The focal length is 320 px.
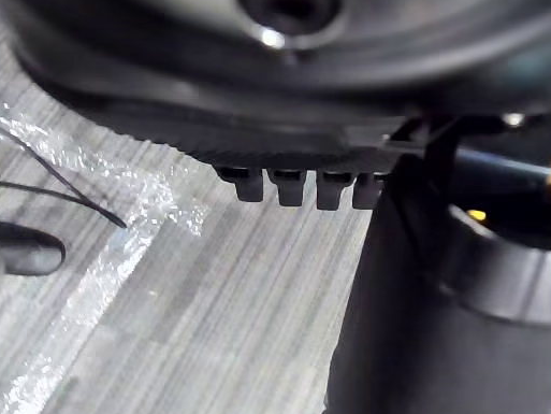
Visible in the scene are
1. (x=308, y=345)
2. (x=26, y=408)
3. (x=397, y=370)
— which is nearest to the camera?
(x=397, y=370)

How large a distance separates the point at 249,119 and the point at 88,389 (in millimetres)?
684

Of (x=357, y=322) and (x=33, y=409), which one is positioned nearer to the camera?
(x=357, y=322)

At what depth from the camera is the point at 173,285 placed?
629 millimetres

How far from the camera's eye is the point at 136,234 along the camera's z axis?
0.600 meters

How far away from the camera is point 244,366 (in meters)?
0.688

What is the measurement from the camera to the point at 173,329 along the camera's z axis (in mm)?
632

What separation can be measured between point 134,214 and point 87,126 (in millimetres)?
161

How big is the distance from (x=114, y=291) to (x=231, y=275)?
20.3 cm

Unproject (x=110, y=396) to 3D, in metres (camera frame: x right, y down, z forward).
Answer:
(-0.287, 0.332, 0.589)

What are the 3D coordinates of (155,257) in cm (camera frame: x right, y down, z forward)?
(-21.6, 9.3, 61.3)

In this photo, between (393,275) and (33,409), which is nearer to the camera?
(393,275)

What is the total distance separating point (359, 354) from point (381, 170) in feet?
0.156

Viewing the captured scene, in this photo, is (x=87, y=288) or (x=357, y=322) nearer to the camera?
(x=357, y=322)

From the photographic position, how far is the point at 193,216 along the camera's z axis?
636 millimetres

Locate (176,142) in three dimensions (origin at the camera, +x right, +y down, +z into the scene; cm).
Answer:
(-2.2, -1.4, 7.7)

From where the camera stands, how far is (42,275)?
1.690 feet

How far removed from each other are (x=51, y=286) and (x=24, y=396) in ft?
0.580

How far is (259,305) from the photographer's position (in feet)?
2.284

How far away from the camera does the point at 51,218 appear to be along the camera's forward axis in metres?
0.558

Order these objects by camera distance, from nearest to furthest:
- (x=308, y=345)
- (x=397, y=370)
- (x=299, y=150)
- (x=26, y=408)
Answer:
(x=397, y=370), (x=299, y=150), (x=26, y=408), (x=308, y=345)

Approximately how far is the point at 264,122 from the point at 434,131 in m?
0.031

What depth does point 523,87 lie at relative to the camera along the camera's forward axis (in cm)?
4.6
